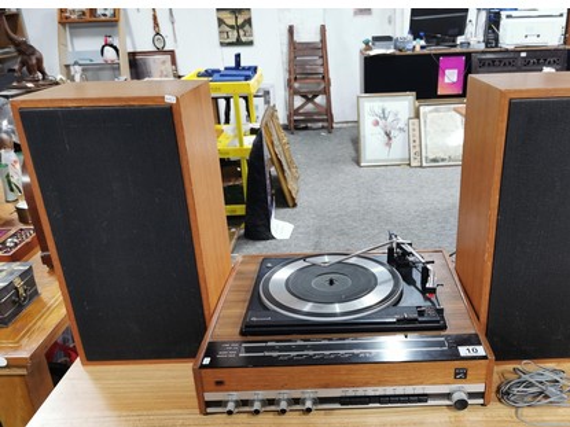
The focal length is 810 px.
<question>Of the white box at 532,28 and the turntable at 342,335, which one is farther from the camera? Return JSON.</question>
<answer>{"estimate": "white box"}</answer>
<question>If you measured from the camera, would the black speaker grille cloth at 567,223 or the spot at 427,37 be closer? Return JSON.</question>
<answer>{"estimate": "black speaker grille cloth at 567,223"}</answer>
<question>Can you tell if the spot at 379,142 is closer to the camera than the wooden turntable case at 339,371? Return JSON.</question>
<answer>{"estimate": false}</answer>
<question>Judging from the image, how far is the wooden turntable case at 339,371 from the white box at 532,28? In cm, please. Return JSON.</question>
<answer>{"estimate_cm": 403.4}</answer>
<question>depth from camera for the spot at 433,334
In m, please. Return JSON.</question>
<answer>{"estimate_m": 1.371}</answer>
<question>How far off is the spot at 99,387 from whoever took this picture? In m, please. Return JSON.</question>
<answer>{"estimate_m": 1.449}</answer>
